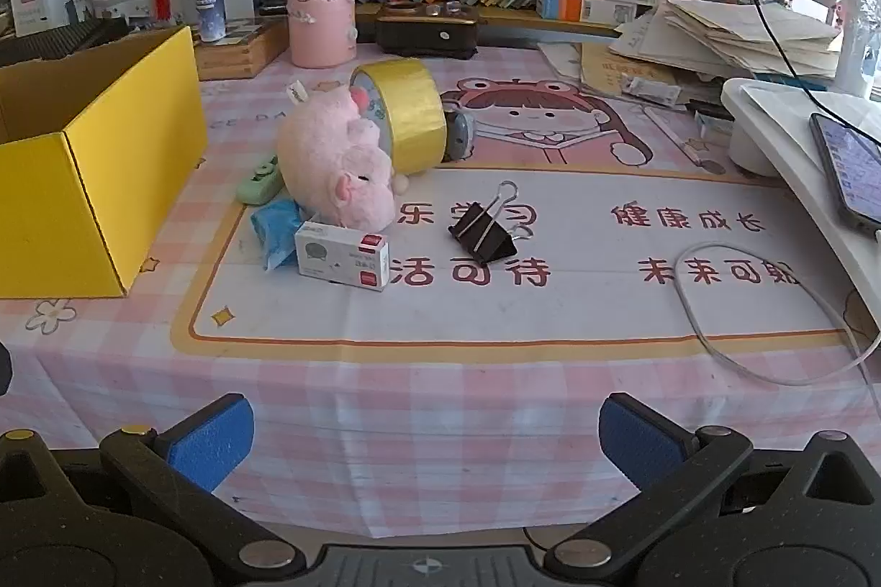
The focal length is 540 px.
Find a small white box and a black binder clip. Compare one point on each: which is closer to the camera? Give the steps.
Small white box: at (343, 257), depth ≈ 30.8 cm
Black binder clip: at (483, 231), depth ≈ 34.0 cm
Depths: 30.8 < 34.0
Answer: small white box
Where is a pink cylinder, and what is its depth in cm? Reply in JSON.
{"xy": [320, 0], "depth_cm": 57.4}
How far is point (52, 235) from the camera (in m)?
0.27
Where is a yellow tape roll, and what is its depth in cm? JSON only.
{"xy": [407, 124], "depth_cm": 36.4}
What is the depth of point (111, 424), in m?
0.30
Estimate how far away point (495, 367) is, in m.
0.27
